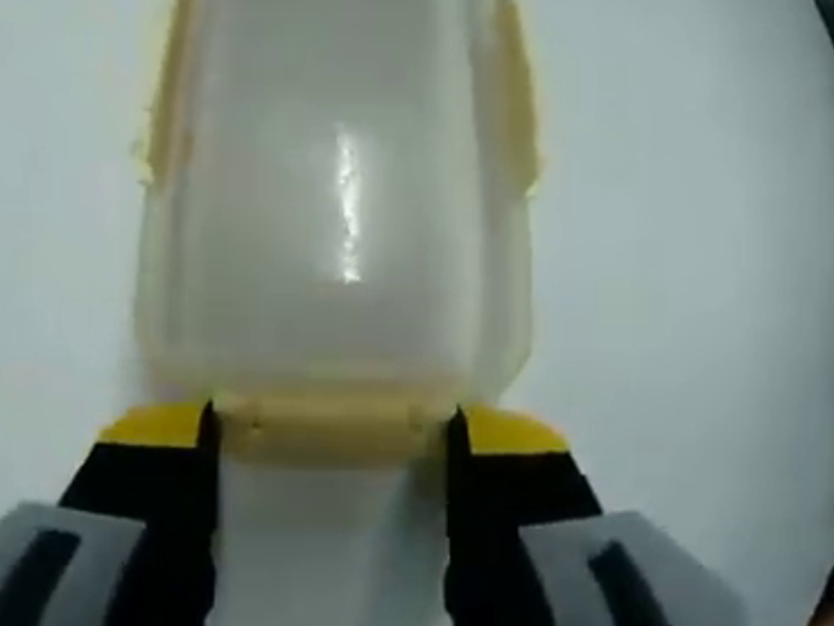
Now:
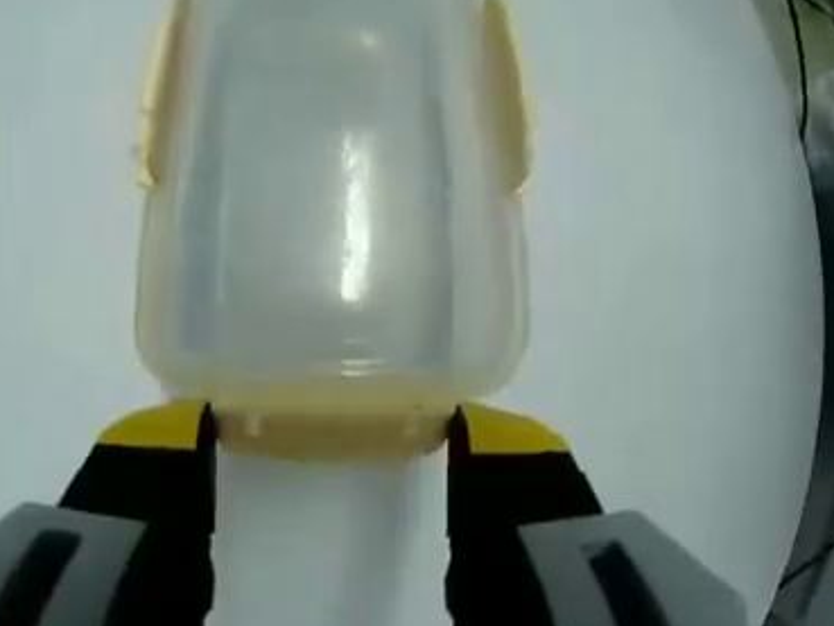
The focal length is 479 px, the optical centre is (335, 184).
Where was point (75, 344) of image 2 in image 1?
out of view
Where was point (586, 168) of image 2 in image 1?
out of view
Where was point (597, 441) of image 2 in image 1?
out of view
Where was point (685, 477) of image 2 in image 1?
out of view
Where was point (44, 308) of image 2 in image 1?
out of view
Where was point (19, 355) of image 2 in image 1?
out of view
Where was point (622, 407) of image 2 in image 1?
out of view
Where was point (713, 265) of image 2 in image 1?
out of view
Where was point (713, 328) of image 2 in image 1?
out of view
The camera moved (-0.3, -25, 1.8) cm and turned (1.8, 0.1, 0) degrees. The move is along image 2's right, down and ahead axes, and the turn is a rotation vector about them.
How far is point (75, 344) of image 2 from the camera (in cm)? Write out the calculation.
Same point in image 1: out of view, so can't triangulate
Depth ≈ 18.1 cm
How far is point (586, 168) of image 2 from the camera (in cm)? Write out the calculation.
Same point in image 1: out of view, so can't triangulate
Depth ≈ 21.4 cm
